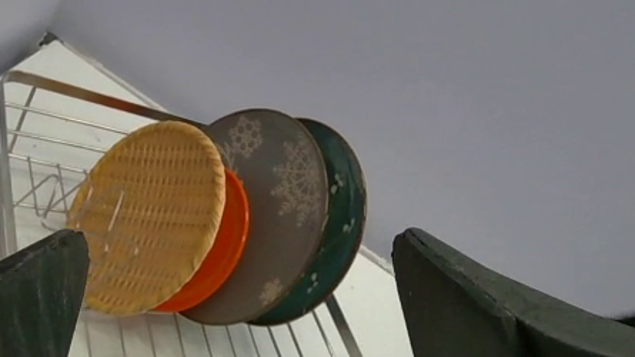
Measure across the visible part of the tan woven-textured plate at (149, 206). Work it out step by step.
Actual size ≈ 17.2 cm
Edges: (87, 302), (203, 134)
Apparent size = √((203 − 87)² + (302 − 134)²) = 204 px
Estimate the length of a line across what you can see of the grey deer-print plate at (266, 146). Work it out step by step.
Actual size ≈ 19.6 cm
Edges: (248, 320), (274, 112)
Apparent size = √((274 − 248)² + (320 − 112)²) = 210 px
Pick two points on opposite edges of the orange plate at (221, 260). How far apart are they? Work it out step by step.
Actual size ≈ 11.7 cm
Edges: (185, 309), (244, 190)
Apparent size = √((244 − 185)² + (309 − 190)²) = 133 px
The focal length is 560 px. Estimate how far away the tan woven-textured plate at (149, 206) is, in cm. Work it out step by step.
Distance = focal length × actual size / apparent size = 560 × 17.2 / 204 = 47.2 cm
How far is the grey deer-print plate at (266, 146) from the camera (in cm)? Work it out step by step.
Distance = focal length × actual size / apparent size = 560 × 19.6 / 210 = 52.3 cm
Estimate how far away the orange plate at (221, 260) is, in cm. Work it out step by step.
Distance = focal length × actual size / apparent size = 560 × 11.7 / 133 = 49.3 cm
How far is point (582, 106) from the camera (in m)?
0.721
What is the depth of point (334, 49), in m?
0.740
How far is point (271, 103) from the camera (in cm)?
79.9
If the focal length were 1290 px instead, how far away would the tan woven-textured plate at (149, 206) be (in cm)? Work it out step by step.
Distance = focal length × actual size / apparent size = 1290 × 17.2 / 204 = 108.8 cm
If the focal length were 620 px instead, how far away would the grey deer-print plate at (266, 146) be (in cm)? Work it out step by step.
Distance = focal length × actual size / apparent size = 620 × 19.6 / 210 = 57.9 cm
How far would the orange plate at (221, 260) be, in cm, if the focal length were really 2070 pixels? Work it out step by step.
Distance = focal length × actual size / apparent size = 2070 × 11.7 / 133 = 182.1 cm
